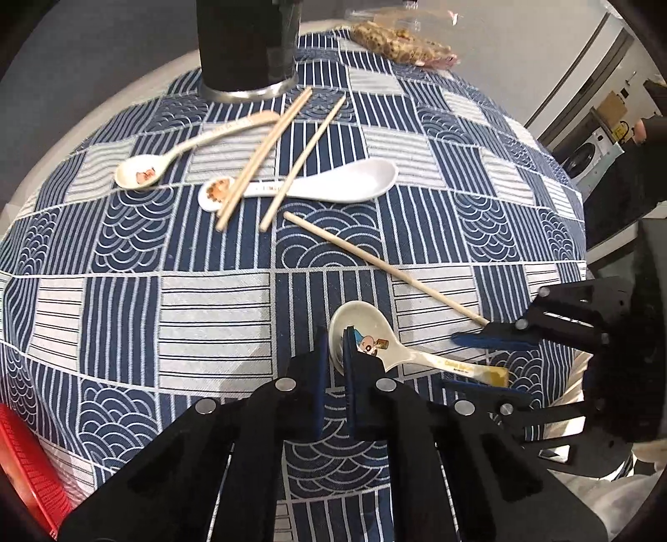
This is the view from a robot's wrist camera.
At what distance from the camera does the blue patterned tablecloth @ (166, 300) appear? Answer: Around 0.134 m
What's the as-the-crow-flies distance from the cream spoon @ (367, 329) to the blue patterned tablecloth @ (166, 300)? Answer: Around 0.122 m
Say how far the spot at pixel (482, 168) is from the white spoon @ (346, 185). Answer: Around 0.183 m
Is it the white spoon @ (346, 185) or the spot at pixel (308, 362) that's farther from the camera? Answer: The white spoon @ (346, 185)
How far away does the spot at pixel (535, 319) sit from the point where this was shot? Answer: Around 0.120 m
Looking at this photo, would you say the cream spoon @ (367, 329) is nearer to the camera than the spot at pixel (153, 186)? (Y/N) Answer: Y
Looking at this photo, what's the depth of the spot at pixel (543, 198)? Answer: Around 0.254 m
For this image, determine the depth of the spot at pixel (390, 287). Answer: Around 0.164 m
